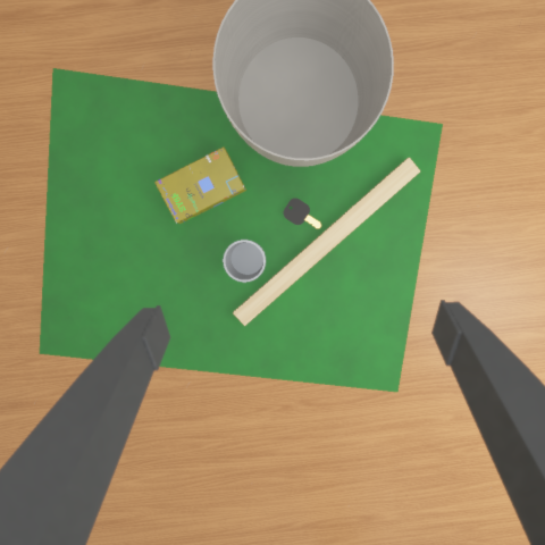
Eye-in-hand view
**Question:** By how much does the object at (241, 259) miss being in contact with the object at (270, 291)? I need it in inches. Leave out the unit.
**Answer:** 0.6

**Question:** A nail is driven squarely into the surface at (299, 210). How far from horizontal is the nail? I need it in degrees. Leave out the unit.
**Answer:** 89

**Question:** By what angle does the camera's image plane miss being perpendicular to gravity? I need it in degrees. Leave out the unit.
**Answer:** 7

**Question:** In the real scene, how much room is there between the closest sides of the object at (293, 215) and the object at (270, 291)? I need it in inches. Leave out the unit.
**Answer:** 0.3

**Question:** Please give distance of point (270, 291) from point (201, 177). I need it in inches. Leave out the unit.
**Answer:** 5.9

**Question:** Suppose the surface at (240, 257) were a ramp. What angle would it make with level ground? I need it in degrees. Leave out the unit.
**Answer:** 0

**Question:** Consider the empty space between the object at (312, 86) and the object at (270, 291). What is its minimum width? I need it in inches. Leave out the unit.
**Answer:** 2.2

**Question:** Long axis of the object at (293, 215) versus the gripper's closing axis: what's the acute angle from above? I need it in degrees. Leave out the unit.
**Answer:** 34

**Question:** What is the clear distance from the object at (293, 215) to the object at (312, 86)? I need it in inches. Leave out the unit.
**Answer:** 1.4

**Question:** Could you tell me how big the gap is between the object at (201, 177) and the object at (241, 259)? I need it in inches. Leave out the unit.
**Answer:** 1.9

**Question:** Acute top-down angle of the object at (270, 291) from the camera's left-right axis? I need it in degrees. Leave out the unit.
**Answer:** 42

